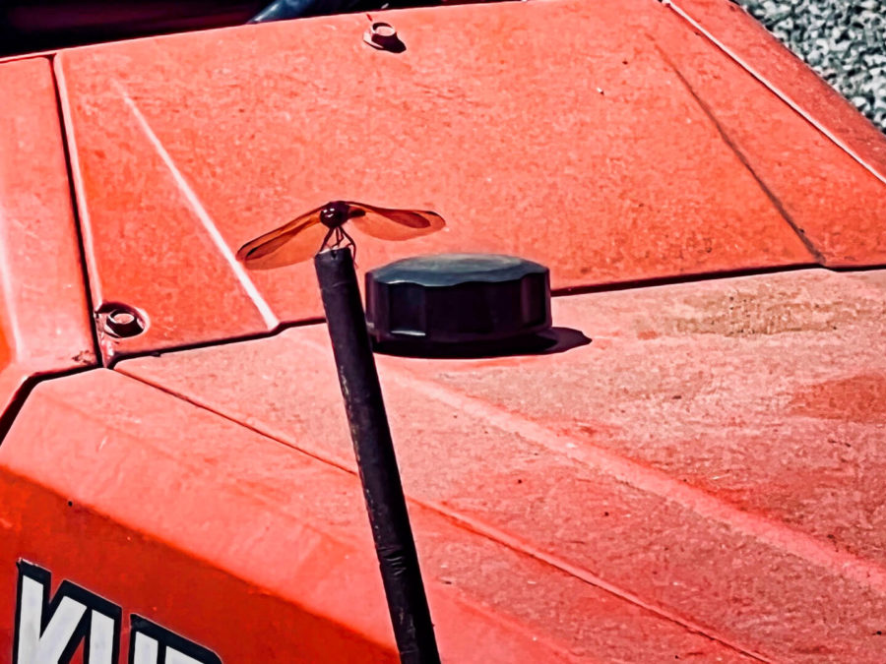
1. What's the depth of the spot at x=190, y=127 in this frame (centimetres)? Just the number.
121.0
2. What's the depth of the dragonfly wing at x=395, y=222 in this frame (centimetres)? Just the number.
76.0
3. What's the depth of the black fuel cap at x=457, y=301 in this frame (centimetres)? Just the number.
100.2
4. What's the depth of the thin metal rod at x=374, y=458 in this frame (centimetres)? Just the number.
74.2
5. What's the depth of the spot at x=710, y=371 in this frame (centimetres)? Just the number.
102.1
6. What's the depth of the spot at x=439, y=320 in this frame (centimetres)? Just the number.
100.7
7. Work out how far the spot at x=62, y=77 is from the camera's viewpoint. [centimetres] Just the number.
124.7
